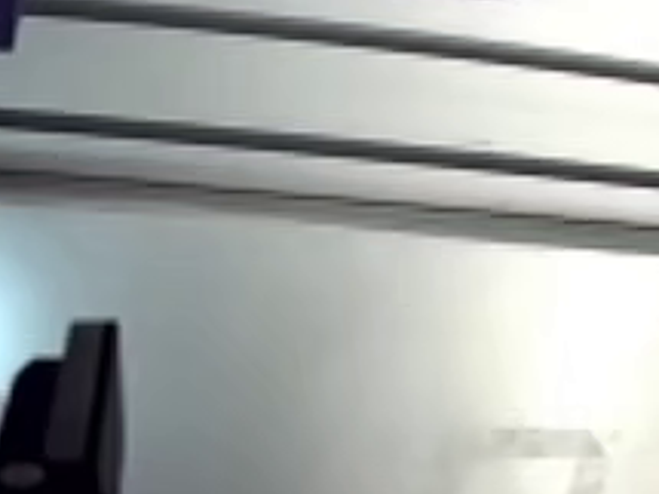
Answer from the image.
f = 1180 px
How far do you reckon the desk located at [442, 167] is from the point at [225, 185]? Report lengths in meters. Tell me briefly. About 0.091 m, straight-line.
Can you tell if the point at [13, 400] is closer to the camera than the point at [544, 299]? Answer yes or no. Yes
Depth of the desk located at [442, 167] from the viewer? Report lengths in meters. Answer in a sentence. The depth is 0.494 m.
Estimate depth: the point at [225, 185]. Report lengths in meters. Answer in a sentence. It's roughly 0.484 m from the lens.
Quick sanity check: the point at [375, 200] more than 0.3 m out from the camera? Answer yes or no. Yes
